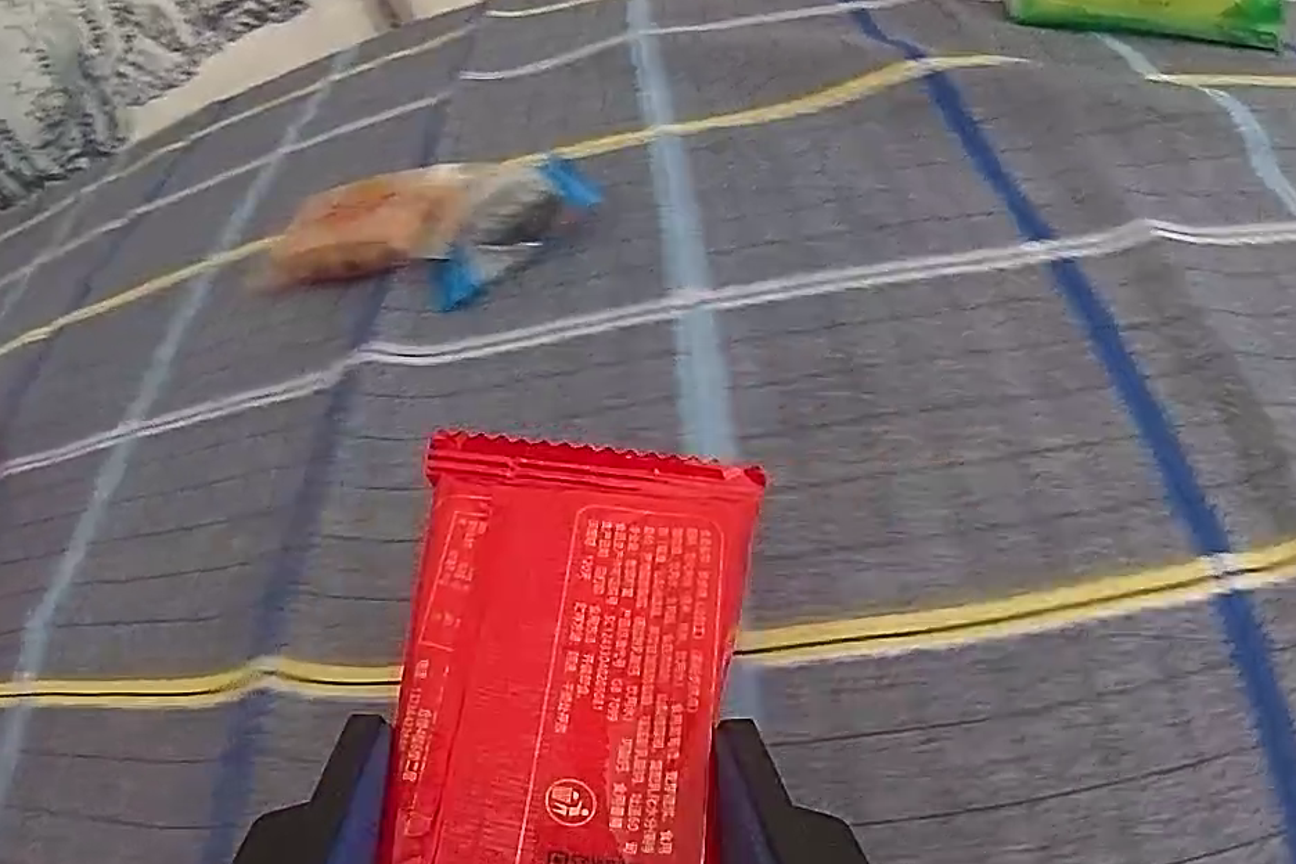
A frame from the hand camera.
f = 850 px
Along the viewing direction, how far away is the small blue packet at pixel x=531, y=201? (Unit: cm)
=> Somewhere near 25.7 cm.
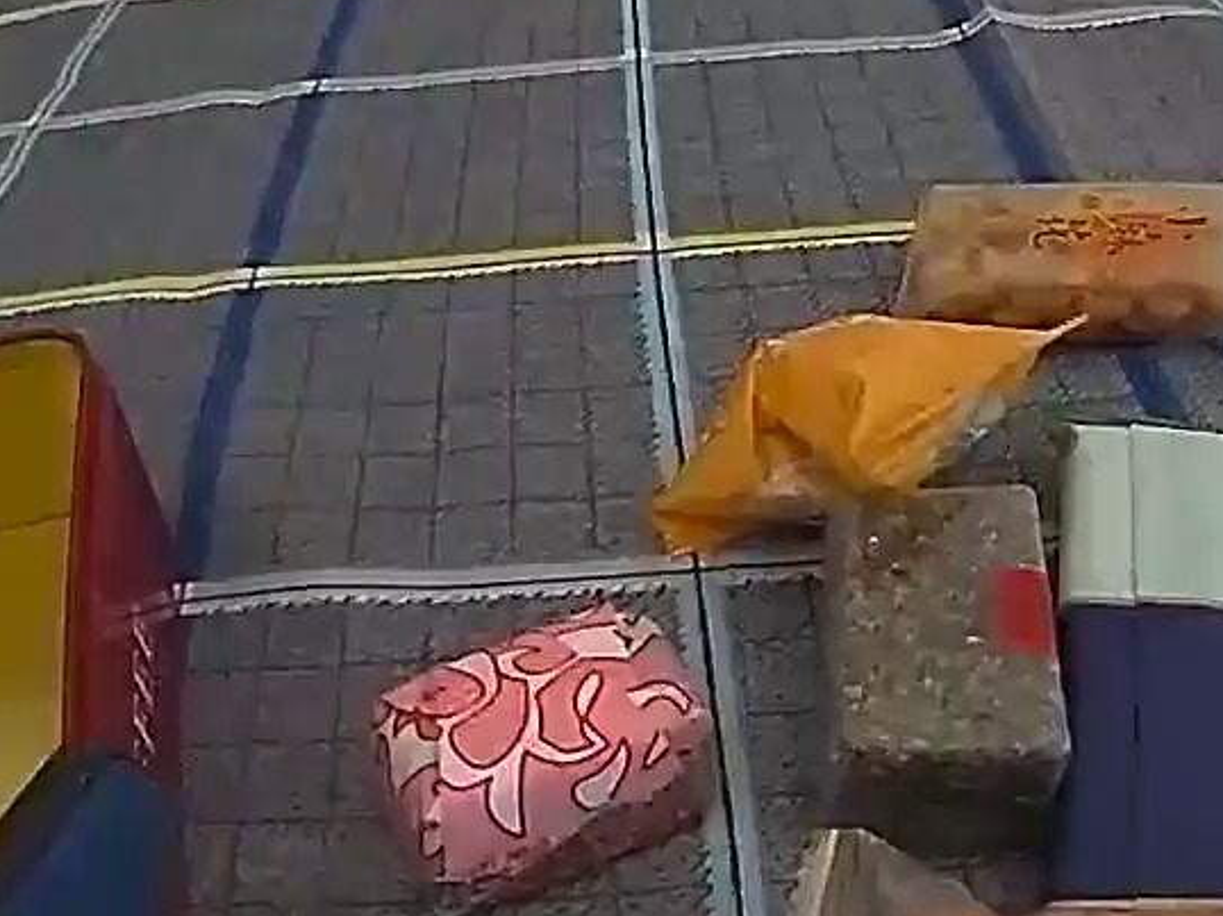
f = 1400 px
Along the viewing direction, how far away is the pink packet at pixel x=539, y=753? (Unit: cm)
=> Somewhere near 20.2 cm.
